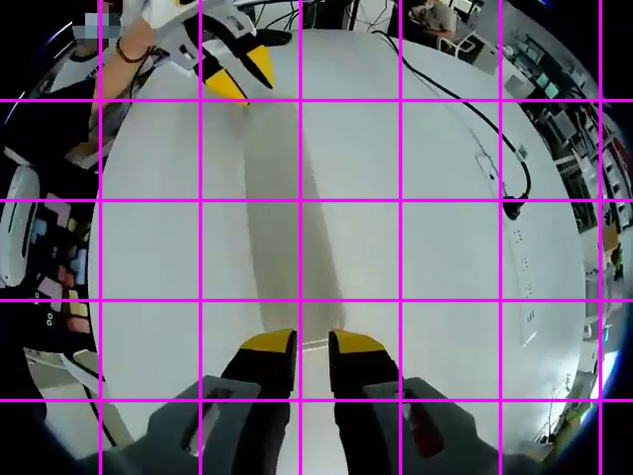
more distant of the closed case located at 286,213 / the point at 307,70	The point at 307,70
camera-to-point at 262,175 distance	0.186 m
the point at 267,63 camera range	0.147 m
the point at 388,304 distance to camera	0.163 m
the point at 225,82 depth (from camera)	0.140 m
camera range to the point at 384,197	0.190 m
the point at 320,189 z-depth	0.188 m
